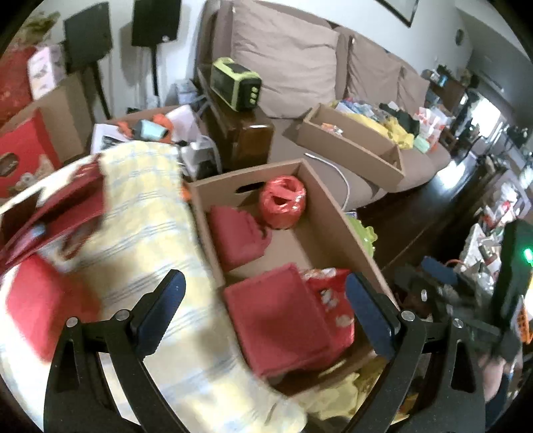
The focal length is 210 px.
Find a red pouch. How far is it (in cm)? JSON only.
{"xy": [239, 239], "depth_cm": 35.7}
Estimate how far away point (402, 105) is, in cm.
109.7
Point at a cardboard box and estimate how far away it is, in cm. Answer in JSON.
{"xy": [363, 151], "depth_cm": 55.0}
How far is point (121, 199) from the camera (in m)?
0.196
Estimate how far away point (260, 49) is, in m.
0.562
